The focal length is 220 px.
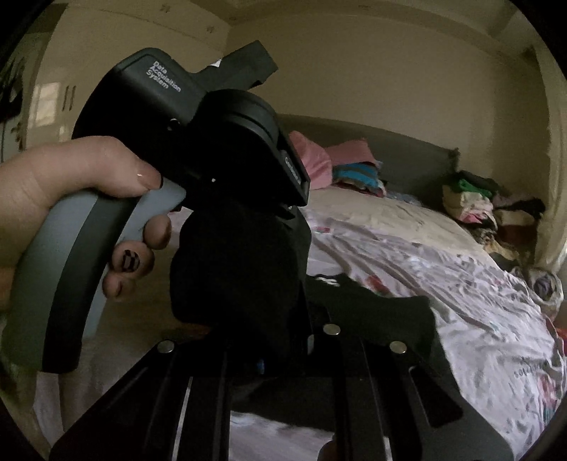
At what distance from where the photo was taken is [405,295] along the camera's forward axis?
337 millimetres

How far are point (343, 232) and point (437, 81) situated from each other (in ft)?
7.542

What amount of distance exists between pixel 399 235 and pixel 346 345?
0.766m

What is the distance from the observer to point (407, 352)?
0.058m

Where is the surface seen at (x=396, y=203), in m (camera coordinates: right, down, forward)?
(0.813, -0.210, 1.384)

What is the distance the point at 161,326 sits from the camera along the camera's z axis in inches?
7.91

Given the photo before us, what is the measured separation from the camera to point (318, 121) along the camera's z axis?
6.322ft

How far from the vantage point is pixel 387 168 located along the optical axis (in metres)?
1.695

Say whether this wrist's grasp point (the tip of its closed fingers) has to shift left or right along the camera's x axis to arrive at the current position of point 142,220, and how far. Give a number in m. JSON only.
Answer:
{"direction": "left", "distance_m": 0.070}

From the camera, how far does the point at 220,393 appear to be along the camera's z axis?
1.83 inches

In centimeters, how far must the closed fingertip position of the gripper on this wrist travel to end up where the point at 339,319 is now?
15.5

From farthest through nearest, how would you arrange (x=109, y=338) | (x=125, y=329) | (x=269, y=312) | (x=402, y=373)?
(x=125, y=329), (x=109, y=338), (x=269, y=312), (x=402, y=373)

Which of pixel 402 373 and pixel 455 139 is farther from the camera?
pixel 455 139

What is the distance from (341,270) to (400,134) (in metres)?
1.952

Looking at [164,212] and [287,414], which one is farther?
[287,414]

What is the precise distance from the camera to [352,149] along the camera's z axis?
163.6 cm

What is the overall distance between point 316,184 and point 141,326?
122.9 cm

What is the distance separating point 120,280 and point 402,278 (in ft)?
1.458

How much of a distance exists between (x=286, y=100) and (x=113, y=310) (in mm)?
2445

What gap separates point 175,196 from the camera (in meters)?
0.109

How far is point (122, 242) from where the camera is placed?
0.079 m

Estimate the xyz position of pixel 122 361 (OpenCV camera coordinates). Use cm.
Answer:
(-15.5, 12.5, 14.0)

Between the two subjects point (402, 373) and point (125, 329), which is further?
point (125, 329)

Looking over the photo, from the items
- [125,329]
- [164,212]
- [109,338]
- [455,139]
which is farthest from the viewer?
[455,139]

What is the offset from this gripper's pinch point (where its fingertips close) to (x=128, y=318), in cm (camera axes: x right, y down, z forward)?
(-18.2, 6.4, 6.6)

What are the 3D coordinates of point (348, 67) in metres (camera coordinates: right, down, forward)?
(0.714, -1.758, 1.743)

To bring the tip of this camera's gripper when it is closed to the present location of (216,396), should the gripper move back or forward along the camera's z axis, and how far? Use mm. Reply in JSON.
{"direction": "back", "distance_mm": 84}
